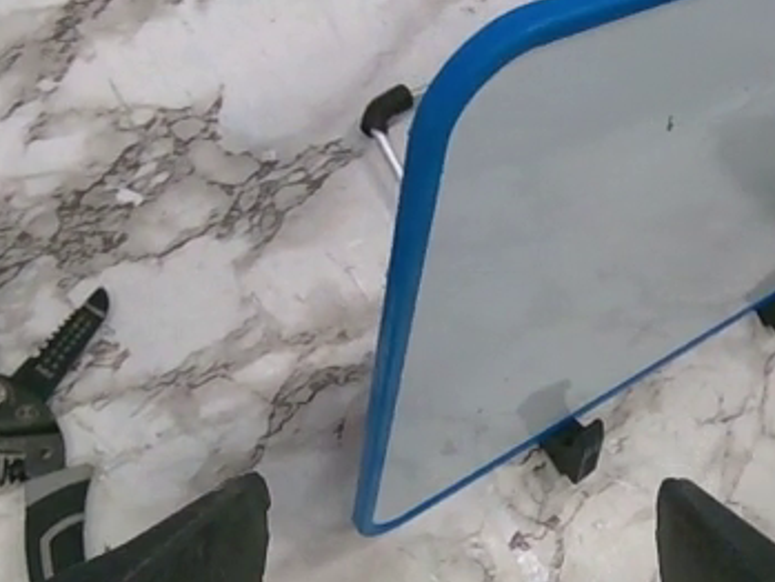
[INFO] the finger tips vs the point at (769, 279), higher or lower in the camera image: lower
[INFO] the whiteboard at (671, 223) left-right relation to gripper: right
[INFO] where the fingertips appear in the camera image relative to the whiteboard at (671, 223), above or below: below
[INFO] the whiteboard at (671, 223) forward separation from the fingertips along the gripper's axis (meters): 0.116
